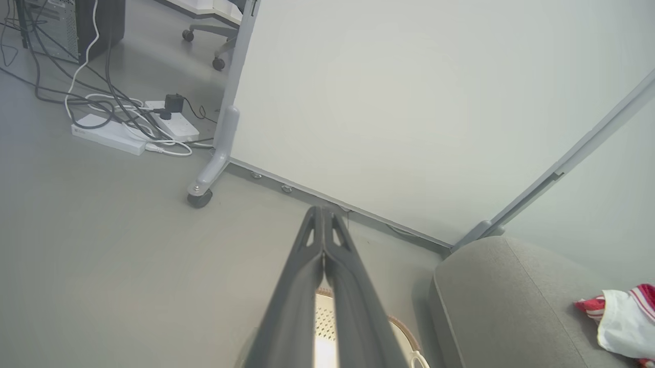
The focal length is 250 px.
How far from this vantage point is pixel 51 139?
0.64 m

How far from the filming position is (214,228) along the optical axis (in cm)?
67.3

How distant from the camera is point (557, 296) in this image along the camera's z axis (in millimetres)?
477

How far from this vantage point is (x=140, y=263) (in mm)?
522

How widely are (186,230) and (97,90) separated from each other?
72.2cm

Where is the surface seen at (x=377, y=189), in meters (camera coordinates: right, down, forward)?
(0.168, -0.020, 0.858)

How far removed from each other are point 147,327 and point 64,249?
23.9cm

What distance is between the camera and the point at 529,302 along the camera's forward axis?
0.48 meters

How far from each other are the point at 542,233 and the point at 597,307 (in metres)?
0.65

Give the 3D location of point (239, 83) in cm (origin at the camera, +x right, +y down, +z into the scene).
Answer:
(-23.9, -30.1, 66.2)

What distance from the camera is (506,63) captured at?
0.60 m

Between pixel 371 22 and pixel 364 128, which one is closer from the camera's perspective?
pixel 371 22

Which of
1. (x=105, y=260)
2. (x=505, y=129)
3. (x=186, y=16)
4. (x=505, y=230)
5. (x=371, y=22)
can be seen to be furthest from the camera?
(x=186, y=16)

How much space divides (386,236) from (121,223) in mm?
840

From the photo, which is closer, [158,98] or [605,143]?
[605,143]

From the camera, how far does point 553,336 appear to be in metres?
0.42

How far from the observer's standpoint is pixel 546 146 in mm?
735

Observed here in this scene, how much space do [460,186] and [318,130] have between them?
513 millimetres

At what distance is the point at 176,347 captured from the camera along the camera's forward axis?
444mm

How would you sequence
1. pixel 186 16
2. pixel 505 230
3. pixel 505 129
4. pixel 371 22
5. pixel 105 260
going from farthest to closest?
pixel 186 16 → pixel 505 230 → pixel 505 129 → pixel 371 22 → pixel 105 260

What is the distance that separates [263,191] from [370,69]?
51.4cm

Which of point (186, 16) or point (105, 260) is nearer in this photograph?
point (105, 260)

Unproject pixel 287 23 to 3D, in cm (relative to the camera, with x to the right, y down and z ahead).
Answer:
(-9.6, -40.4, 57.3)
